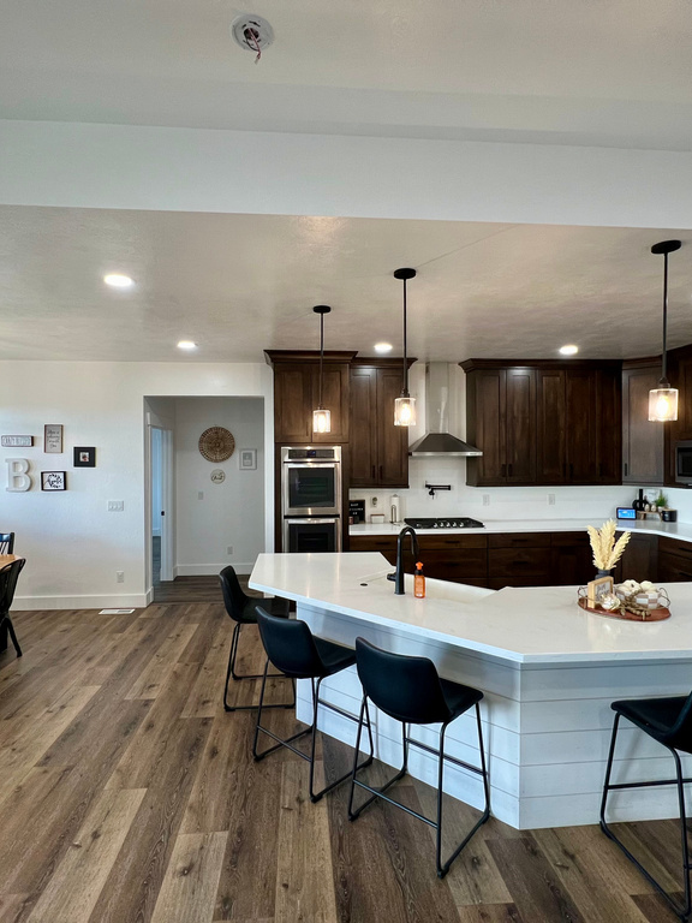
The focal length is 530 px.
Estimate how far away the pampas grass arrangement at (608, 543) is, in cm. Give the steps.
Opposite edges: (609, 520), (608, 571)
True span: about 23.8 cm
Apparent span = sqrt((609 - 608)^2 + (571 - 520)^2) = 51 px
Depth = focal length * true span / apparent span = 530 * 23.8 / 51 = 247.3 cm
